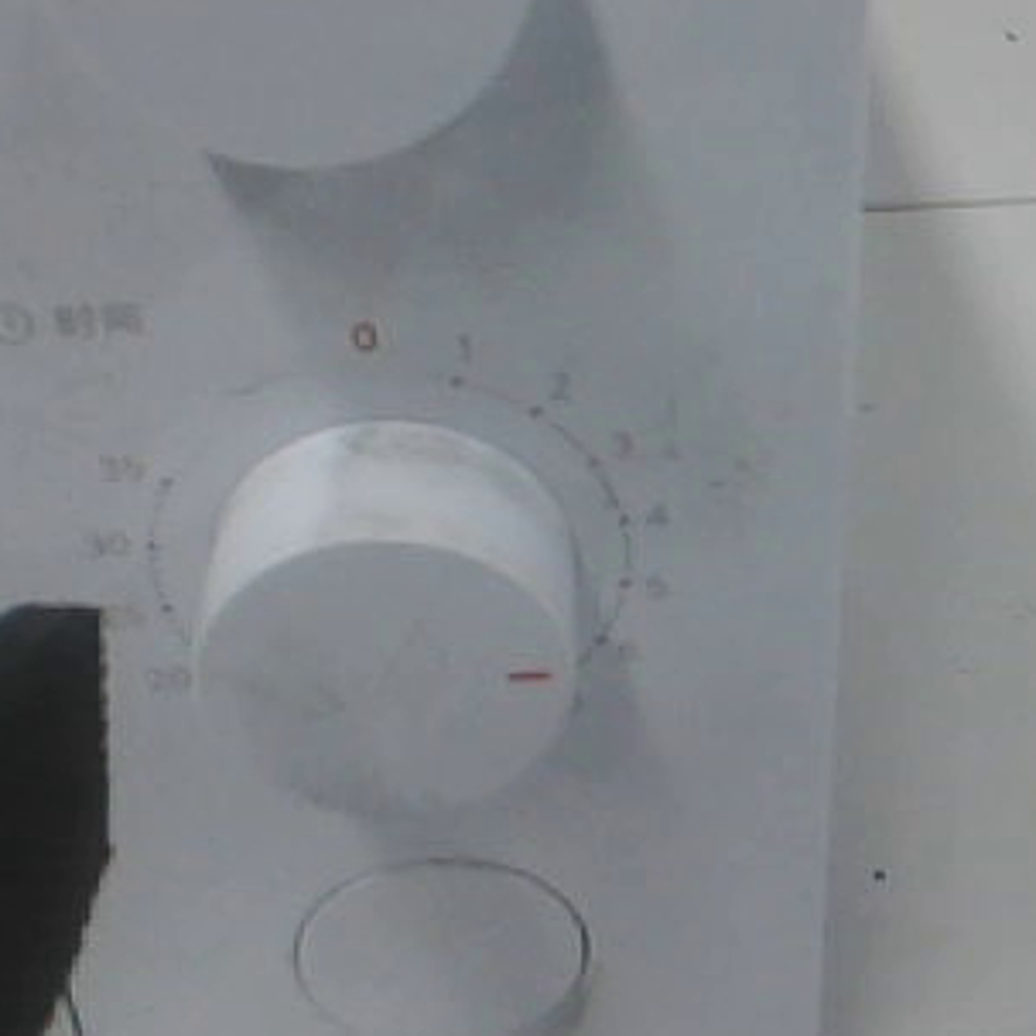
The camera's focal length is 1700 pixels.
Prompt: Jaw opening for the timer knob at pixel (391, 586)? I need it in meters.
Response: 0.034 m

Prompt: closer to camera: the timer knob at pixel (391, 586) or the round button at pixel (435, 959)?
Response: the timer knob

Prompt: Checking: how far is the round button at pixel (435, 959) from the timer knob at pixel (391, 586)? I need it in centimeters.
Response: 7.6 cm

